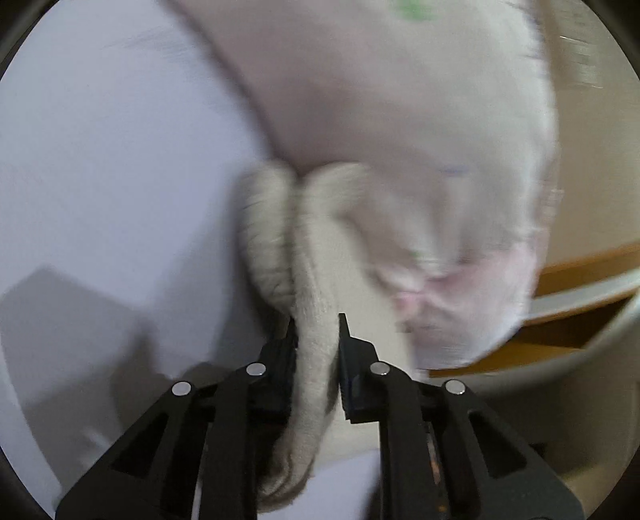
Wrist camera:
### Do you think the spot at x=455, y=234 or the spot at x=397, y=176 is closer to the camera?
the spot at x=397, y=176

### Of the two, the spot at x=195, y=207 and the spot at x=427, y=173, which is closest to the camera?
the spot at x=195, y=207

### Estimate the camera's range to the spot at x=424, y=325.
41.5cm

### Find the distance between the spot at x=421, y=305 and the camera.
38.7cm

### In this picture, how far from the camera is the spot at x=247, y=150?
14.7cm

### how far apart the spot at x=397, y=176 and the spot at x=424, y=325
33.0cm

